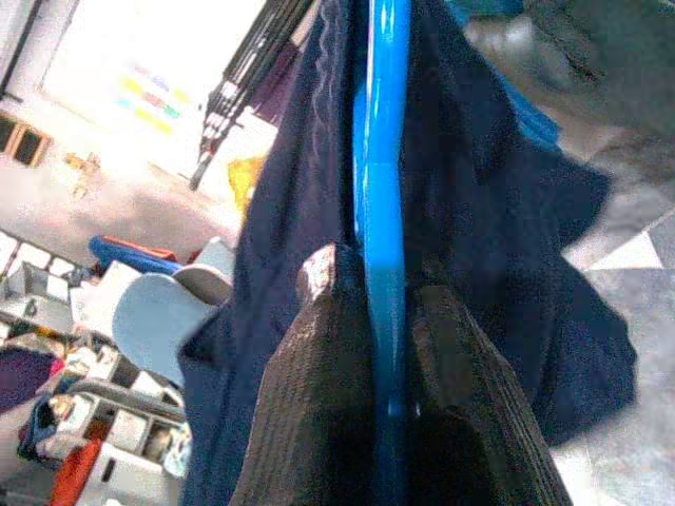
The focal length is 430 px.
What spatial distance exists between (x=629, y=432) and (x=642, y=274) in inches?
12.21

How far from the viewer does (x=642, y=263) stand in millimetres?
870

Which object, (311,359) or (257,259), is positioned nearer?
(311,359)

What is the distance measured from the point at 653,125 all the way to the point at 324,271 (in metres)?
1.03

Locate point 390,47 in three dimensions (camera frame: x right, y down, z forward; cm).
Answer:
(0.9, -3.5, 7.5)

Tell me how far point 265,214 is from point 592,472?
87.2cm

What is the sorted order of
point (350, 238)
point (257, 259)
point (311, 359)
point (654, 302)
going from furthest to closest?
point (654, 302) → point (257, 259) → point (350, 238) → point (311, 359)

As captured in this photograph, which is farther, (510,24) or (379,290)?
(510,24)

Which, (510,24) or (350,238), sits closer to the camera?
(350,238)

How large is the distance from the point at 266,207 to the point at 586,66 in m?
0.89

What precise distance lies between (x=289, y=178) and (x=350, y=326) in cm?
9.8

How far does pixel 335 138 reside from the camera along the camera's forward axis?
0.12 metres

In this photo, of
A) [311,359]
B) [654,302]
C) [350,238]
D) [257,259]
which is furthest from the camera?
[654,302]

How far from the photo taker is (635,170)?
3.225 feet

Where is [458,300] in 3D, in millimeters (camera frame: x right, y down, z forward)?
(21, 9, 74)

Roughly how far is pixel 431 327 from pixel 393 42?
50mm

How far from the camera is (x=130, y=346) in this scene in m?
1.23

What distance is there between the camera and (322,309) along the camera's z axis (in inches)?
2.79

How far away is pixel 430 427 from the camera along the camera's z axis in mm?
60

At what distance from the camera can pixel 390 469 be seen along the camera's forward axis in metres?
0.06

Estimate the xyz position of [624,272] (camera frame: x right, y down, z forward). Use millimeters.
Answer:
(599, 53, 890)

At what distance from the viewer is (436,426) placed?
59 millimetres

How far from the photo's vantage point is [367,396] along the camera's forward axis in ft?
0.20
